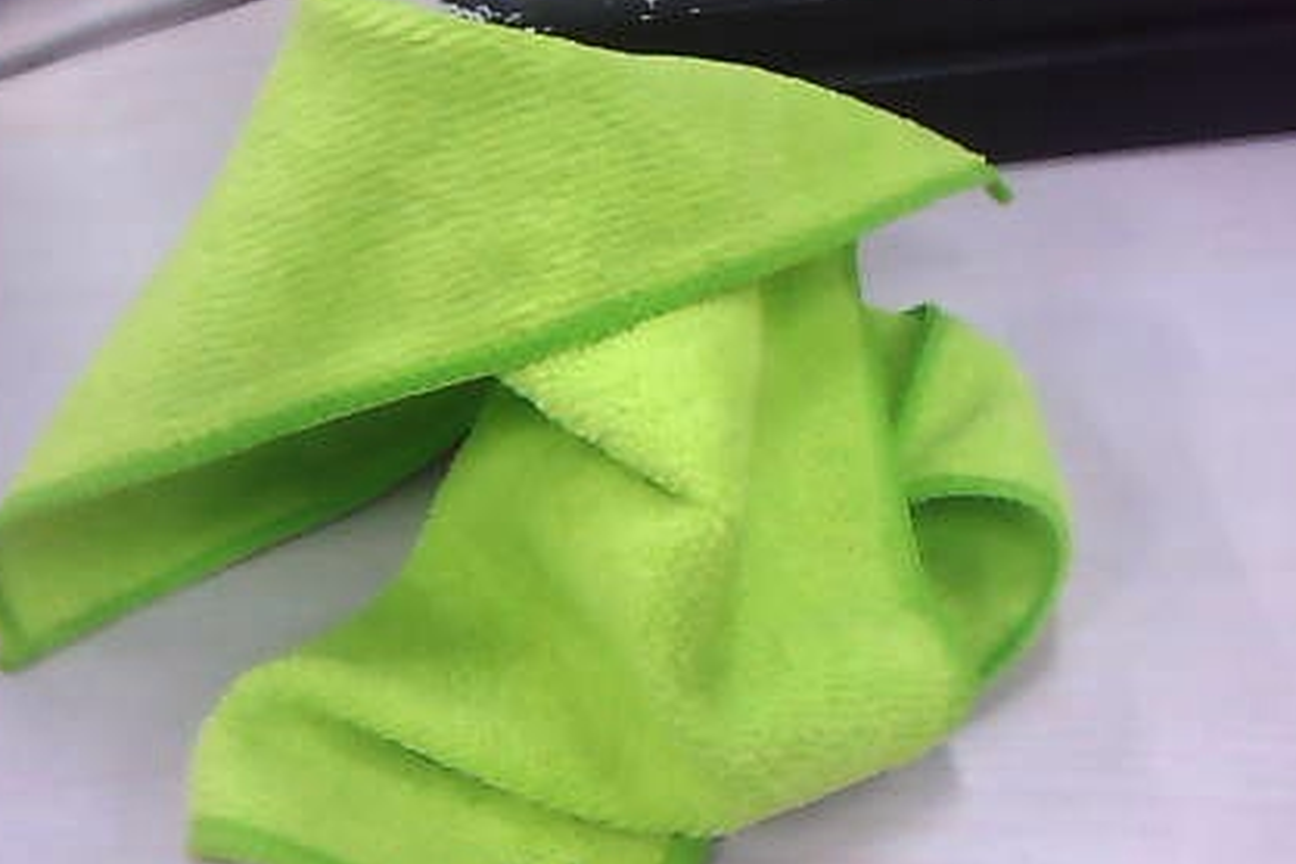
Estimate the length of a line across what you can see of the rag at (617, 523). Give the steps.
Real size ≈ 14.5 cm
Edges: (173, 254), (957, 729)
Size in the image = √((957 − 173)² + (729 − 254)²) = 917 px
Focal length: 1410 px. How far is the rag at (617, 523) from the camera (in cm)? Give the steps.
Depth = focal length × real size / size in the image = 1410 × 14.5 / 917 = 22.3 cm
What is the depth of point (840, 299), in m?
0.270
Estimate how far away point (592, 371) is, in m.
0.213
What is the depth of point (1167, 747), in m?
0.227
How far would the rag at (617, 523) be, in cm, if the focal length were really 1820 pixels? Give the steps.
Depth = focal length × real size / size in the image = 1820 × 14.5 / 917 = 28.8 cm
